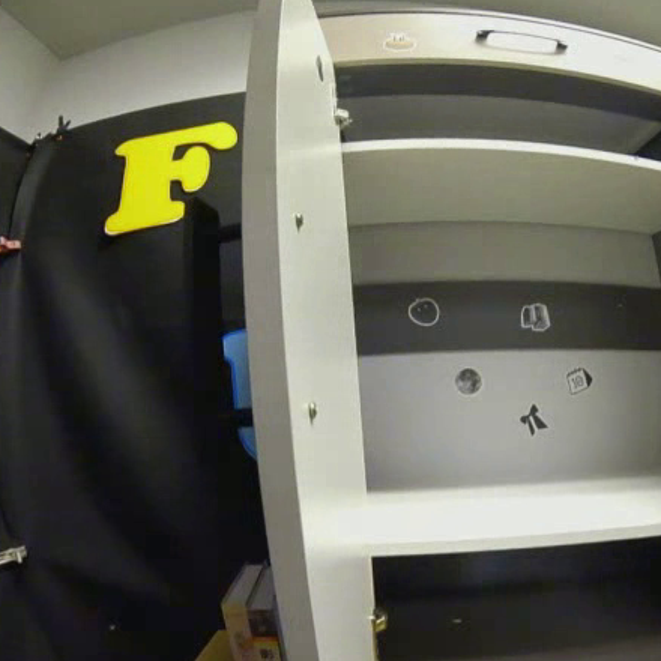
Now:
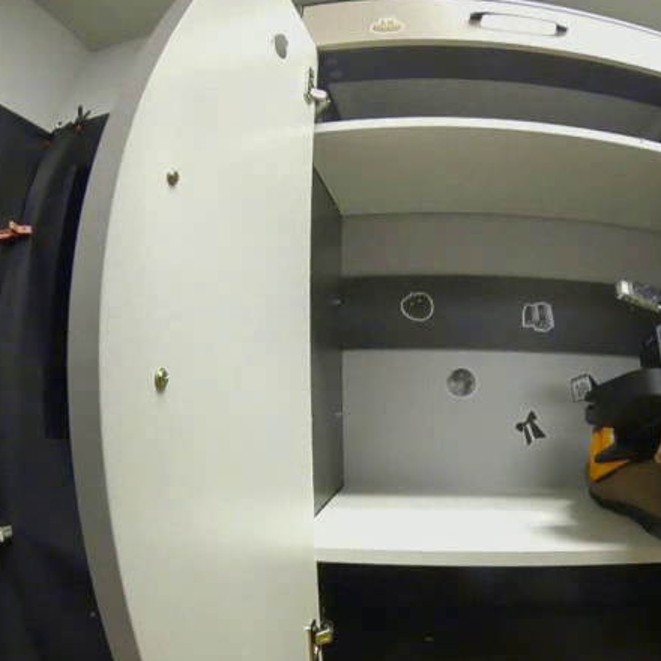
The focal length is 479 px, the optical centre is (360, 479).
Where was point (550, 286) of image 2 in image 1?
[544, 288]
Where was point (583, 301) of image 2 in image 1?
[574, 301]
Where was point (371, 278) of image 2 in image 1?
[379, 286]
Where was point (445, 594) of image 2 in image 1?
[466, 578]
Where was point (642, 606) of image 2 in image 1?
[644, 576]
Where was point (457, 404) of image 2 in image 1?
[466, 402]
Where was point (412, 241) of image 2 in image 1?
[413, 249]
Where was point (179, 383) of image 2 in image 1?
[315, 411]
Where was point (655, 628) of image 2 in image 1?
[660, 595]
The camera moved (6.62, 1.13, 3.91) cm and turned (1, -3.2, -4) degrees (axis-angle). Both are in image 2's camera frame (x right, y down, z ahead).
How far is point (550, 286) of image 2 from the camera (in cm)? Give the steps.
In image 1: (544, 288)
Lens distortion: too large to triangulate
Depth by eye: about 57.4 cm
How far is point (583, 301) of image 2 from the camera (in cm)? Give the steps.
In image 1: (574, 301)
Lens distortion: too large to triangulate
Depth by eye: about 57.1 cm
